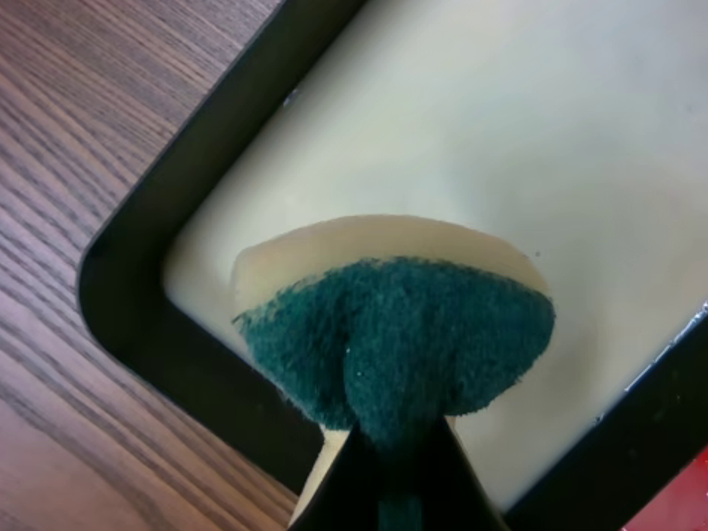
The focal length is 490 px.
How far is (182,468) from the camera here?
20.5 cm

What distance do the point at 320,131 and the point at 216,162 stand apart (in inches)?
1.46

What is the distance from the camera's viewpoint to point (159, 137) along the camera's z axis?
0.183 metres

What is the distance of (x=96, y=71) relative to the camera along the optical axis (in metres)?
0.181

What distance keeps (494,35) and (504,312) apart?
123mm

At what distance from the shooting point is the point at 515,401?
187 millimetres

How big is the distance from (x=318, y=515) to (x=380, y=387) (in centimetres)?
2.3

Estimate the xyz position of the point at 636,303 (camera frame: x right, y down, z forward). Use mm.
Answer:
(109, 15, 177)

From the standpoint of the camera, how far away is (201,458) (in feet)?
0.668

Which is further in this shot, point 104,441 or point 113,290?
point 104,441

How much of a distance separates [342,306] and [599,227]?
13.4 cm

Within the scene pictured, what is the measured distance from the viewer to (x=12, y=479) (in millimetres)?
212

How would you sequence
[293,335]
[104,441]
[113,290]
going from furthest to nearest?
[104,441] → [113,290] → [293,335]

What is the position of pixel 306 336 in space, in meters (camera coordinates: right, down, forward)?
(-0.007, 0.011, 0.079)

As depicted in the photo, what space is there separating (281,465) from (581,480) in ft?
0.366

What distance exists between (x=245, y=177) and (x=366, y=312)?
116mm

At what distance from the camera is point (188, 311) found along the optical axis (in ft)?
0.624

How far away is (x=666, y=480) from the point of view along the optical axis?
147 millimetres

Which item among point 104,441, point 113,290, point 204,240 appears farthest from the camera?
point 104,441

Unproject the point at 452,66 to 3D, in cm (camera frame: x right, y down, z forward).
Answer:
(3.5, -7.0, 16.8)

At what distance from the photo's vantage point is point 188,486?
206mm

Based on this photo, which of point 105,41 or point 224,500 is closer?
point 105,41

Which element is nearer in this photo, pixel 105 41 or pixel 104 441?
pixel 105 41
